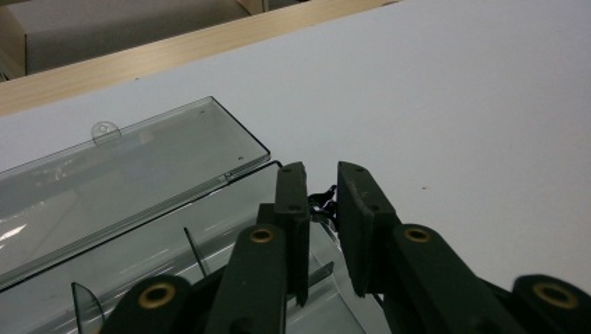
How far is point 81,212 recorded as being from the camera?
0.198m

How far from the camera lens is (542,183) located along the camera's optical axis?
0.220 m

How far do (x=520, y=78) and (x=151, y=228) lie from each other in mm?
359

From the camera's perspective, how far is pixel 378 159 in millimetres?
230

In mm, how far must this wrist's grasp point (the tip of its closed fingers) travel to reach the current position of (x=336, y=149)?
126

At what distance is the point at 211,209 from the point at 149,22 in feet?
4.800

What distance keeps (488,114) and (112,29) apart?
1.523 metres

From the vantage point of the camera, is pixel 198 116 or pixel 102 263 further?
pixel 198 116

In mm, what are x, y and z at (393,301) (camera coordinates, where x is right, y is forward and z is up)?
(24, 72, -33)

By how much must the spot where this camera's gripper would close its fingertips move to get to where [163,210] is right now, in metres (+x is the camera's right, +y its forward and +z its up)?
(-0.077, 0.041, -0.016)

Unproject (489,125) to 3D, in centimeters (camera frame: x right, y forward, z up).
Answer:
(16.8, 25.6, 3.5)

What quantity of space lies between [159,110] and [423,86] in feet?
0.796

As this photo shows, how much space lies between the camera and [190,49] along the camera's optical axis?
1.124ft

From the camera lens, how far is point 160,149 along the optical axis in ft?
0.757

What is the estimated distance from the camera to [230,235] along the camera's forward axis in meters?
0.189

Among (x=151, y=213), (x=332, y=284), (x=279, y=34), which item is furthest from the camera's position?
(x=279, y=34)

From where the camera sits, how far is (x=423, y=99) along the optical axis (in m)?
0.276

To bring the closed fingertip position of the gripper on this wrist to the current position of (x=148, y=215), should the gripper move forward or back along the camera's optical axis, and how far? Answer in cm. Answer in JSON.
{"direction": "forward", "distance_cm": 4.0}

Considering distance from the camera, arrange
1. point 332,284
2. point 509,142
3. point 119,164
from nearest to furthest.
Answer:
point 332,284 → point 119,164 → point 509,142

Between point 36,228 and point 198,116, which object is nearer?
point 36,228

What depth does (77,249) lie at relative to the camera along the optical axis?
0.140 metres

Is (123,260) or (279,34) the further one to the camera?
(279,34)

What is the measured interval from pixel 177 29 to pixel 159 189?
1.340 meters

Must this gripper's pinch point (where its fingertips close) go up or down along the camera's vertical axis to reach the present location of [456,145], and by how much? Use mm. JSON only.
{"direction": "up", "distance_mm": 24}

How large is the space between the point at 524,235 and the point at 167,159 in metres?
0.251

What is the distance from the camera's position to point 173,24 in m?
1.345

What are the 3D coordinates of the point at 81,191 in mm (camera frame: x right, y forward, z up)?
(-147, 207, -17)
